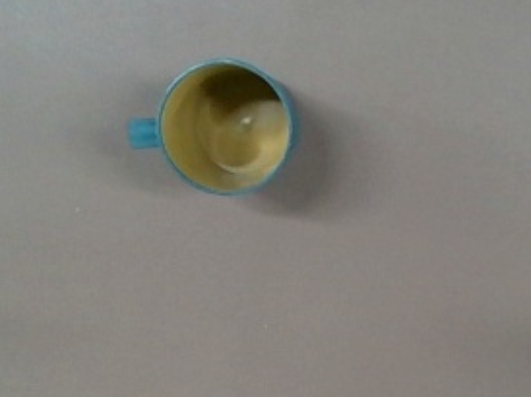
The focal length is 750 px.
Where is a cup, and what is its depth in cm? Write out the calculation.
Pixel: (225, 124)
Endpoints: (184, 177), (255, 66)
Size in the image = √((255 − 184)² + (177 − 66)²) = 132 px
Real size ≈ 9.4 cm
Depth = focal length × real size / size in the image = 750 × 9.4 / 132 = 53.4 cm
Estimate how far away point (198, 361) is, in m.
0.593
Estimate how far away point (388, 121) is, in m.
0.538
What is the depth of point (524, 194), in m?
0.541
